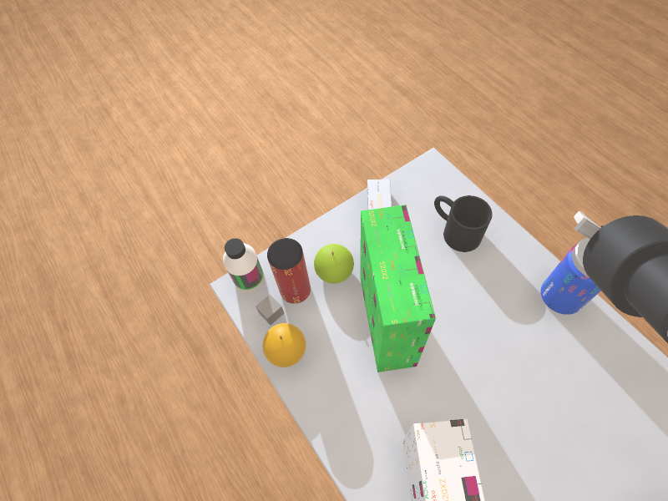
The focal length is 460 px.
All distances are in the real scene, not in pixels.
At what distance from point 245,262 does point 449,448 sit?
0.393 meters

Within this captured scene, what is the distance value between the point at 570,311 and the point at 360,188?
1178mm

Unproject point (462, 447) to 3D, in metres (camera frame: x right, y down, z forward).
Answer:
(0.144, 0.220, 0.512)

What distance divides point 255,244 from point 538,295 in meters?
1.147

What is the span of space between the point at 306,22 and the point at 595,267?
90.47 inches

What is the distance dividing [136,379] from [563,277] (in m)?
1.321

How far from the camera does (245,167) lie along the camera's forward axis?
189.7 cm

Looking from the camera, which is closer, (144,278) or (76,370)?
(76,370)

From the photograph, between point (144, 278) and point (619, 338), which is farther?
point (144, 278)

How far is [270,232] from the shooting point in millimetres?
1733

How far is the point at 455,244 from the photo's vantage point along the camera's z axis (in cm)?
79.4

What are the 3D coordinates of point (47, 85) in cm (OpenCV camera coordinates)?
(-138.7, -79.8, 221.1)

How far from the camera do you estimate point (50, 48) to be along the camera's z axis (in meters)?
2.351

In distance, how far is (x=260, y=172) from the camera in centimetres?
188.0

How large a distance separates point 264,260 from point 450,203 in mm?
340

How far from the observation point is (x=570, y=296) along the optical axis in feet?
2.244

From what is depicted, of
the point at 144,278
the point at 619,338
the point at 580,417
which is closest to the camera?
the point at 580,417

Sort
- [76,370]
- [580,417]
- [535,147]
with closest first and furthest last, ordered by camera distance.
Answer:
[580,417]
[76,370]
[535,147]

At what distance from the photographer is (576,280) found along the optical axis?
2.138 ft

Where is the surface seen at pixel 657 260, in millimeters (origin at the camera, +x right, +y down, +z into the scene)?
(269, 8, 380)

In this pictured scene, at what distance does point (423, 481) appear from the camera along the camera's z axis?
0.497 m

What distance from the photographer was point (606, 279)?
408 millimetres
